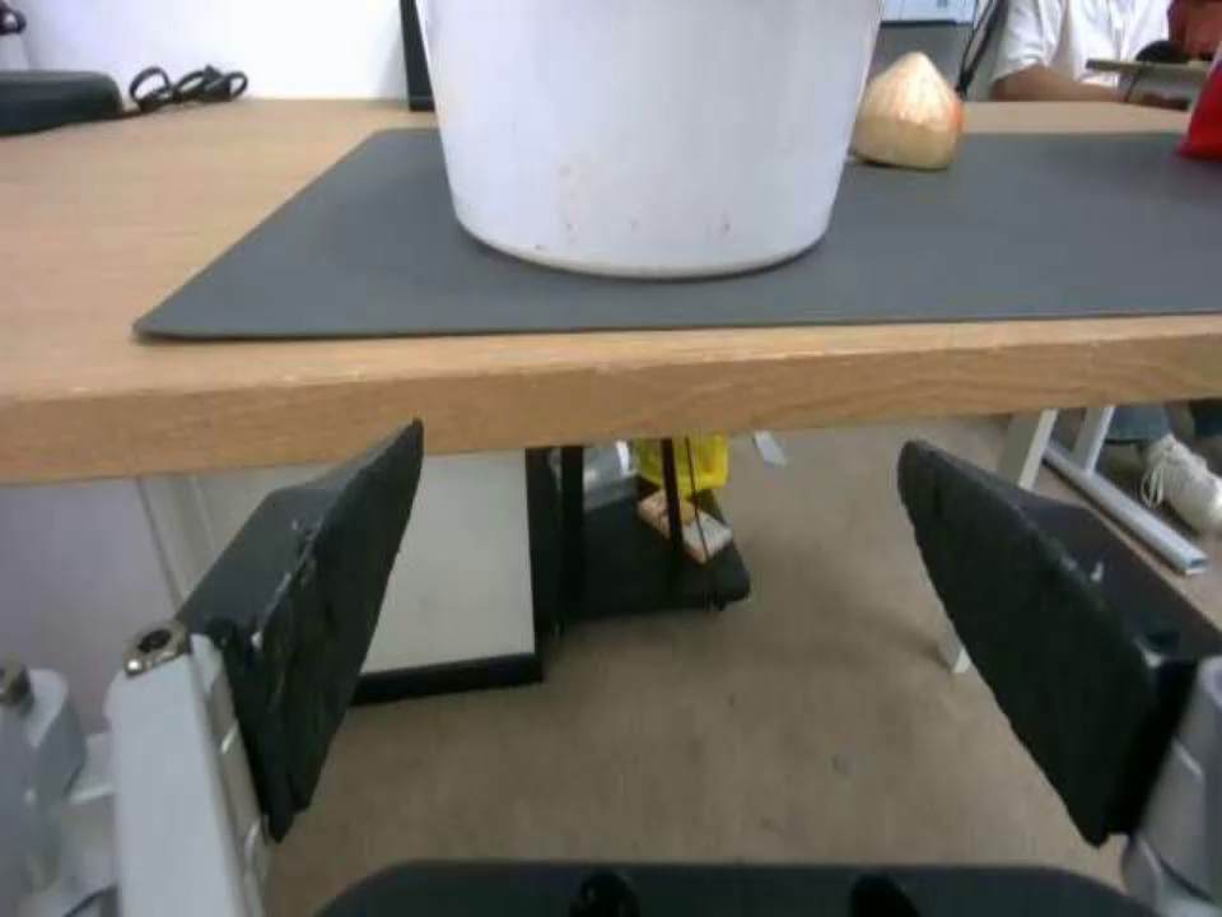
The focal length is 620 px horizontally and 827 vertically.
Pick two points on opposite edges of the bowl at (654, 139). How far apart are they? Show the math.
Real size ≈ 18.4 cm
Edges: (441, 139), (849, 139)
Apparent size = 849 − 441 = 408 px
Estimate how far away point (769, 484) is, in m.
1.635
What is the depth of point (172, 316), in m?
0.237
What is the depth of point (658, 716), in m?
1.095
